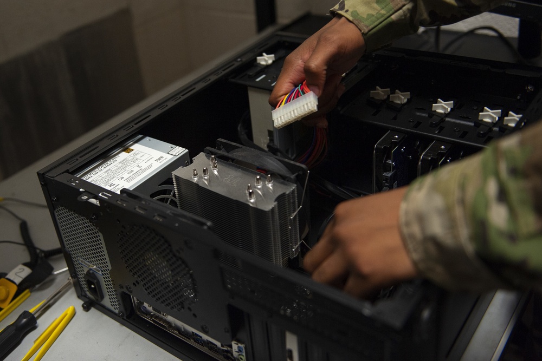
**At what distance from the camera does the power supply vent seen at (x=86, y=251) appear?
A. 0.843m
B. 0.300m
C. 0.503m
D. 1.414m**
A

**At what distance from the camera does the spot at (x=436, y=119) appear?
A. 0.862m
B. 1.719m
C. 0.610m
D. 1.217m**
A

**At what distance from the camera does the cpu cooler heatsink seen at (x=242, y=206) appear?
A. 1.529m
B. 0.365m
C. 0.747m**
C

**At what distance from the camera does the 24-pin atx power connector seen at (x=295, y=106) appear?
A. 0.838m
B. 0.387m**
A

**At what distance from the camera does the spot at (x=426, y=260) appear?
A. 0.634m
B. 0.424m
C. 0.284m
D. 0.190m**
A

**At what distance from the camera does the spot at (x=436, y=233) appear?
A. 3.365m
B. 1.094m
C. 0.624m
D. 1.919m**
C

